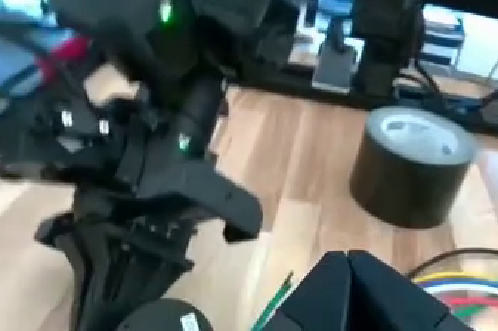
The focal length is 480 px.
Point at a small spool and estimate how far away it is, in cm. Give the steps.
Location: (415, 147)
Opposite edges: (358, 151), (460, 185)
Apparent span = sqrt((460 - 358)^2 + (185 - 151)^2) = 108 px
True span ≈ 9.8 cm
Distance = focal length * true span / apparent span = 480 * 9.8 / 108 = 43.6 cm
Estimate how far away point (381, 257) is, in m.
0.416
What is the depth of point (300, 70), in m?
0.681
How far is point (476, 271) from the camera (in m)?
0.418
